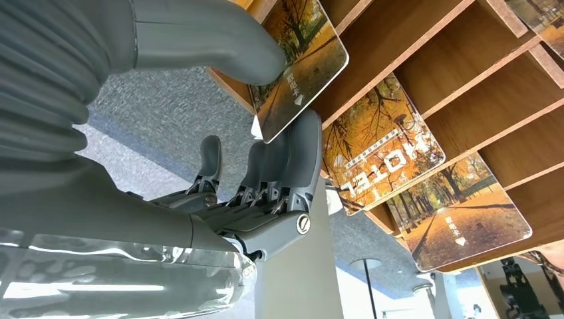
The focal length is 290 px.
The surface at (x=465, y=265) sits 0.144 m from the camera.
